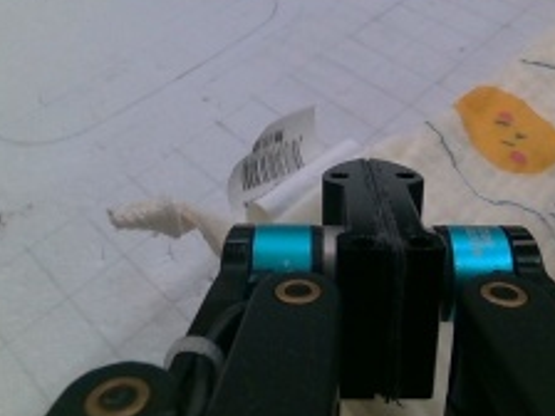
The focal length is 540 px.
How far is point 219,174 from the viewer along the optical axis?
188 mm

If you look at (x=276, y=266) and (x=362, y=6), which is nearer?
(x=276, y=266)

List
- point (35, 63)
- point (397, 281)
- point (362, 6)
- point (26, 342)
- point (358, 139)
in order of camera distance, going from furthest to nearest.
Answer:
point (362, 6) > point (35, 63) > point (358, 139) > point (26, 342) > point (397, 281)

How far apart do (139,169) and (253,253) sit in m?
0.114

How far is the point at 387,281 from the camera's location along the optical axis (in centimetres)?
8.0

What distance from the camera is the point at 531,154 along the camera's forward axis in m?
0.170

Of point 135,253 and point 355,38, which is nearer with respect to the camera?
point 135,253

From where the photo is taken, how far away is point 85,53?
0.233 m

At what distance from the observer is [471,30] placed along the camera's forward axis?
24.6 cm

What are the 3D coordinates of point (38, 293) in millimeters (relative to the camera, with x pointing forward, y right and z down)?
(160, -68, 24)

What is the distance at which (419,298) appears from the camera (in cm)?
7.9

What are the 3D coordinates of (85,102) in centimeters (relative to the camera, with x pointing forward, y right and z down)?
(21.3, -7.5, -4.1)

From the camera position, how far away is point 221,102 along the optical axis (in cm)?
21.1

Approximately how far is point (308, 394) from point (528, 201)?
132mm

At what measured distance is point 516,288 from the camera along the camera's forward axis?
71 millimetres

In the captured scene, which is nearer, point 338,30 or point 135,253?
point 135,253

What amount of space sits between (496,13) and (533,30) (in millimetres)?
21

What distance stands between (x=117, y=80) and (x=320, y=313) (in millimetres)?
181

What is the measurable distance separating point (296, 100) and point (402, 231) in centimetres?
13.8

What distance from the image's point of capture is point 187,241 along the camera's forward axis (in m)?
0.170

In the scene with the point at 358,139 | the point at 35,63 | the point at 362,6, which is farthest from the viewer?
the point at 362,6

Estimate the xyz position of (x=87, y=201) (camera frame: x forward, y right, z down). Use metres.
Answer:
(0.181, -0.062, -0.002)
